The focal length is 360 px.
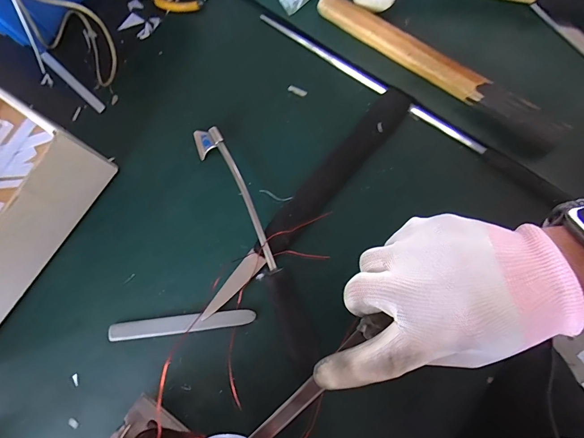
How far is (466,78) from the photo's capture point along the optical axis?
0.320 metres

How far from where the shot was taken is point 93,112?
14.73 inches

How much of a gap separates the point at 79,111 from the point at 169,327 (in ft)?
0.816

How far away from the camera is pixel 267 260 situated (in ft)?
1.017

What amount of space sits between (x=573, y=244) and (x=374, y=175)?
0.530ft

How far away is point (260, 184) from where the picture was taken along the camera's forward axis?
338mm

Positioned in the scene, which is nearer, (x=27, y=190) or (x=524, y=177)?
(x=27, y=190)

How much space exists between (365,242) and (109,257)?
0.241m

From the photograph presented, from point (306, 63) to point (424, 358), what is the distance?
0.293 metres

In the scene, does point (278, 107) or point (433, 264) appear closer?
point (433, 264)

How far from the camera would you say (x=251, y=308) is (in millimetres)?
313

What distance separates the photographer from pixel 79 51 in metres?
0.391

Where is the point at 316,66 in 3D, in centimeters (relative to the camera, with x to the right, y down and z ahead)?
(2.5, -15.4, 35.8)

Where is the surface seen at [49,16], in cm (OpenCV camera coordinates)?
(-26.4, -22.0, 38.6)

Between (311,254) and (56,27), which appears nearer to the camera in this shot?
(311,254)

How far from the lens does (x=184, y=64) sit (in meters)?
0.374

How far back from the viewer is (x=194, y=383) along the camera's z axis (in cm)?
30.7

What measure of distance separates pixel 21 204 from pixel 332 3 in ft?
1.074

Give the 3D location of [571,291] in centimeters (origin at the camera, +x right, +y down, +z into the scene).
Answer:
(15.6, 4.0, 19.8)

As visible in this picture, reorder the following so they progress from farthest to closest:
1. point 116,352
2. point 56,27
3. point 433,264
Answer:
point 56,27
point 116,352
point 433,264

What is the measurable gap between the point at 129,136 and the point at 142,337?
0.199 metres

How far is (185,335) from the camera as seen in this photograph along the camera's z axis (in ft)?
1.024

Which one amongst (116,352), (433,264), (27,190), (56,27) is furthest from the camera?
(56,27)
